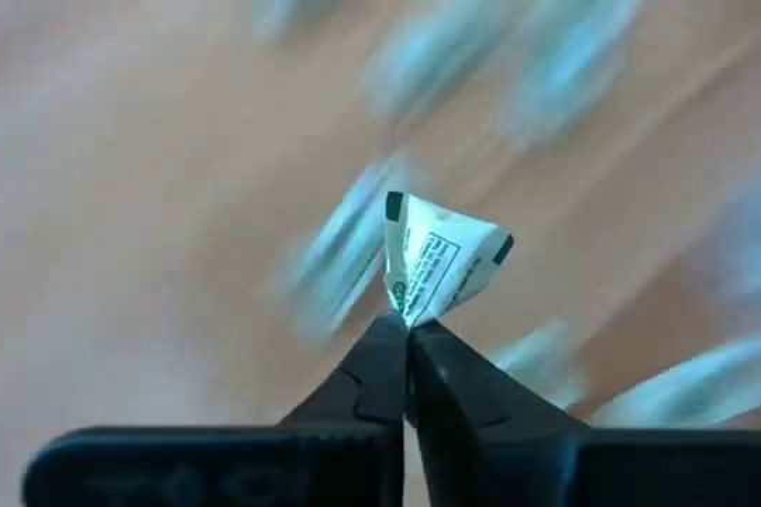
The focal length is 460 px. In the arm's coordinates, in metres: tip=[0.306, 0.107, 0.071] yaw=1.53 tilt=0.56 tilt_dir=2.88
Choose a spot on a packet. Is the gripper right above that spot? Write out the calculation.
Packet: at (447, 247)
Spot straight below the gripper: (371, 341)
Offset right in the image ~ 0.007 m
Offset up in the image ~ 0.019 m
Image right, in the arm's axes = (cos(yaw), sin(yaw)) = (cos(1.53), sin(1.53)) = (0.041, 0.999)
Image up, in the arm's axes = (-sin(yaw), cos(yaw)) = (-0.999, 0.041)
Move = offset right * image right + offset up * image up = 0.007 * (0.041, 0.999) + 0.019 * (-0.999, 0.041) = (-0.019, 0.008) m
Target = tip + move = (0.306, 0.107) + (-0.019, 0.008) = (0.287, 0.115) m
Length of the move = sqrt((-0.019)**2 + 0.008**2) = 0.021 m
Lined up (within 0.02 m)? 0.021 >= 0.02, so no
